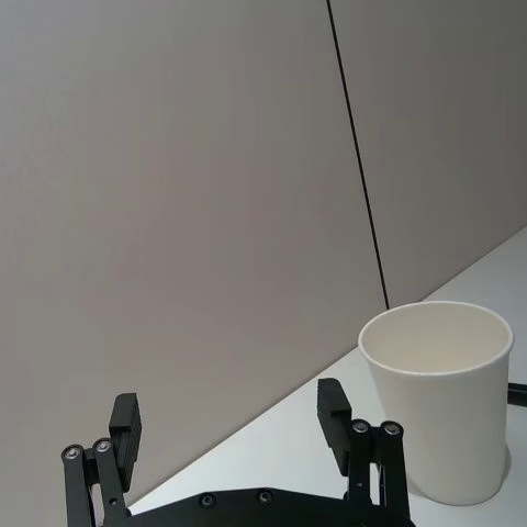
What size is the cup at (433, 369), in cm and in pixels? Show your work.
True size ≈ 12.8 cm
Endpoints: (426, 494), (438, 301)
Size in the image = sqrt((438 - 426)^2 + (494 - 301)^2) = 193 px
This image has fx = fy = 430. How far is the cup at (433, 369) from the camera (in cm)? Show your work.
Depth = focal length * true size / size in the image = 430 * 12.8 / 193 = 28.5 cm
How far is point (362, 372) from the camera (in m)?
0.435
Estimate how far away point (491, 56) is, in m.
0.542
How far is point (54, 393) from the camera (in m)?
0.309
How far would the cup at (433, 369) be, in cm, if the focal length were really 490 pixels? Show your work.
Depth = focal length * true size / size in the image = 490 * 12.8 / 193 = 32.5 cm
